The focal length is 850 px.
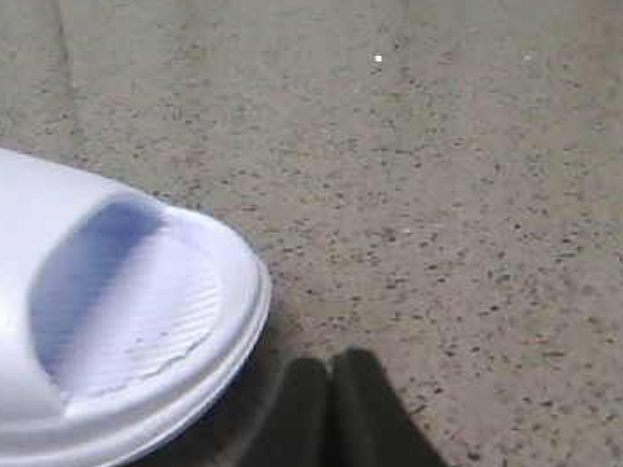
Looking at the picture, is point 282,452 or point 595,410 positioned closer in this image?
point 282,452

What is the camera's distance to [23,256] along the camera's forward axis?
200mm

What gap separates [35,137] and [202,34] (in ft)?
0.450

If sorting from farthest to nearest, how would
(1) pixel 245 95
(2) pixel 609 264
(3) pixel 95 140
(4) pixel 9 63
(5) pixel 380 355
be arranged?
(4) pixel 9 63 → (1) pixel 245 95 → (3) pixel 95 140 → (2) pixel 609 264 → (5) pixel 380 355

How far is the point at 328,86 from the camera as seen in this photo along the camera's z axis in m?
0.390

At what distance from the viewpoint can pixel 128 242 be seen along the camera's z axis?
0.809ft

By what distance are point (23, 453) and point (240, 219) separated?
12.2 cm

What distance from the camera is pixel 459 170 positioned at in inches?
12.47

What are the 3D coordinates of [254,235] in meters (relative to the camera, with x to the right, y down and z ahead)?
(-0.019, 0.001, 0.284)

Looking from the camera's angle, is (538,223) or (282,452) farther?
(538,223)

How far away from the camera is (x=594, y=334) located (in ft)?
0.769

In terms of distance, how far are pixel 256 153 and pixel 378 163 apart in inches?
1.92

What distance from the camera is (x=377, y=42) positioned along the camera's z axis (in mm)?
439

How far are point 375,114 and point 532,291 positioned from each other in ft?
0.442

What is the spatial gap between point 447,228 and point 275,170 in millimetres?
73

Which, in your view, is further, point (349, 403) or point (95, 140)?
point (95, 140)

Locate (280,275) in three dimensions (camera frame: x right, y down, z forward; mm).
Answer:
(-9, 13, 264)

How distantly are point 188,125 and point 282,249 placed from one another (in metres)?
0.106

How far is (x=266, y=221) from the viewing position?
0.954 ft

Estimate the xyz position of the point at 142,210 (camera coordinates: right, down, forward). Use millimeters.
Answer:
(-48, -7, 247)

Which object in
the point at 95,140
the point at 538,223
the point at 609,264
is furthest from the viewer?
the point at 95,140

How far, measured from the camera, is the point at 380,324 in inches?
9.49

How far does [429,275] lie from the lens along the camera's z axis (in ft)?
0.855
